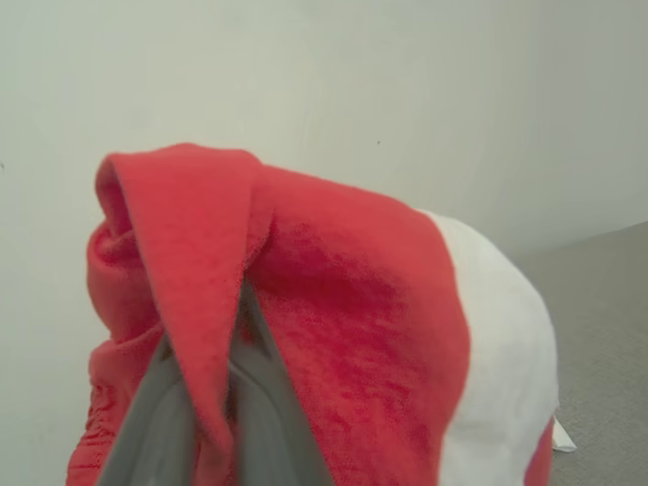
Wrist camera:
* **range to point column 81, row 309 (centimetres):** 55.8
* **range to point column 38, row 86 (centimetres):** 46.6
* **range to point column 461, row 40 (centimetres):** 74.9
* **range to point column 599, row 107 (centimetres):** 96.0
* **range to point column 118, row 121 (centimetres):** 52.4
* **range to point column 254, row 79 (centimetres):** 60.4
